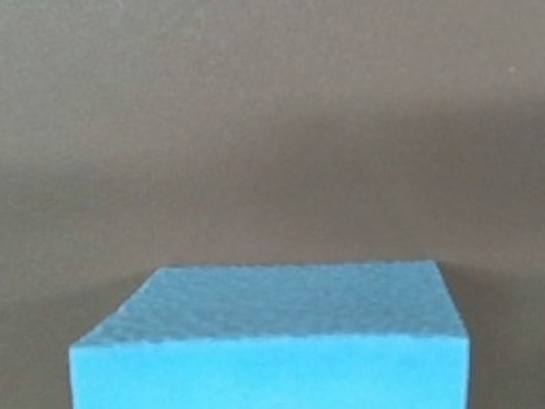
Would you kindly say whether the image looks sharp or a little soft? A little soft and grainy.
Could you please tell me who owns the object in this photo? I can't tell who owns it from the photo.
From the camera's point of view, which is nearer: the spot at column 49, row 82 or the blue block at column 271, row 378? the blue block at column 271, row 378
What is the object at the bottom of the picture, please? A blue foam-like block.
